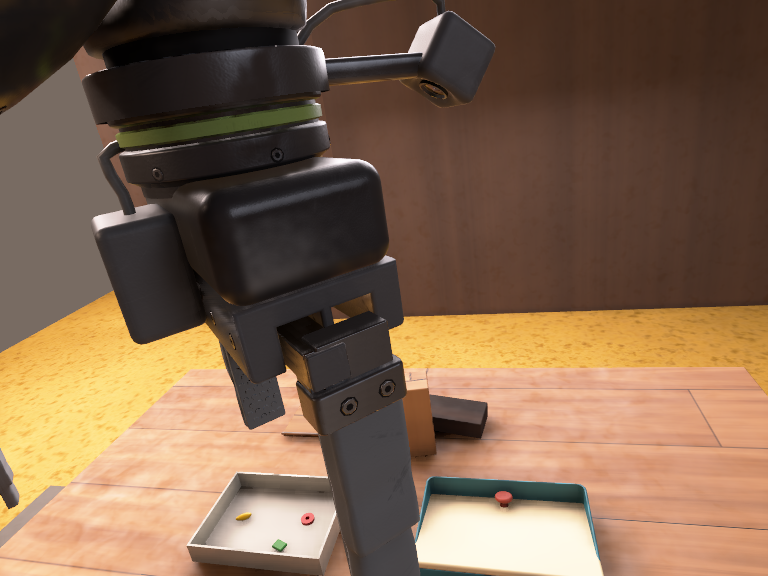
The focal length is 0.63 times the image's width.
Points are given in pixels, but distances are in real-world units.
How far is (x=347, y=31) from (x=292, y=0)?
260.9cm

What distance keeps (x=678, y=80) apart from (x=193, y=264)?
2.67 meters

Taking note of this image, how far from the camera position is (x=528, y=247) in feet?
8.75

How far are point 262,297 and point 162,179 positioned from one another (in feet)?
0.15

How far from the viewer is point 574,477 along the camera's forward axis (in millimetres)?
674

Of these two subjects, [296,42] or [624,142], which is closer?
[296,42]

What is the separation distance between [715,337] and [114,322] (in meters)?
3.75

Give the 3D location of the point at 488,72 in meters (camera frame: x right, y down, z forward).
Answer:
(0.503, -1.038, 2.379)

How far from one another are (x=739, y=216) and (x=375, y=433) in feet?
9.38

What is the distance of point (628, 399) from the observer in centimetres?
81.0

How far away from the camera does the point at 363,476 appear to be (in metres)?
0.13

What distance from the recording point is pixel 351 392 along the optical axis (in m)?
0.12

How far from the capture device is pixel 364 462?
0.421ft

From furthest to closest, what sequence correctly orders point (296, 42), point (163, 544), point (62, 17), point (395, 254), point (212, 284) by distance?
point (395, 254) > point (163, 544) > point (296, 42) > point (212, 284) > point (62, 17)

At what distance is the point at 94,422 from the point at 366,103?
207.9 centimetres

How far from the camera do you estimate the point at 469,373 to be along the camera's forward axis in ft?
3.11

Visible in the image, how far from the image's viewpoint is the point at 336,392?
0.12 meters

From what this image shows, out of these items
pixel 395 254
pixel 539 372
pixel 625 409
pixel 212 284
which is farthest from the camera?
pixel 395 254

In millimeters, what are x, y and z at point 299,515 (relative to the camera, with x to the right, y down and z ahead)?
(-116, 312, 677)

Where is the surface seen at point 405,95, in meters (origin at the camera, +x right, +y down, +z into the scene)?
(0.109, -0.976, 2.503)

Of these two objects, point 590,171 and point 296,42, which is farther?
point 590,171

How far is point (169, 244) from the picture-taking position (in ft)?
0.46

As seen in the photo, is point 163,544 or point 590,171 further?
point 590,171
